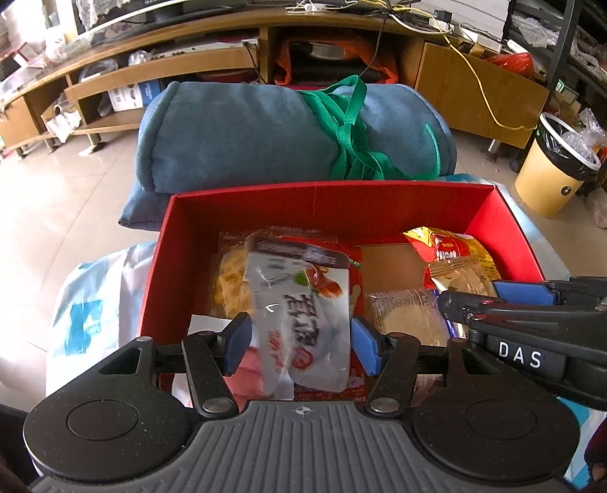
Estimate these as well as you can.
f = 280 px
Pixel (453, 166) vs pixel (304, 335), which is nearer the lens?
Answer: pixel (304, 335)
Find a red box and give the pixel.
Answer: (505, 223)
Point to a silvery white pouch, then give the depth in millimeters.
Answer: (303, 302), 156 millimetres
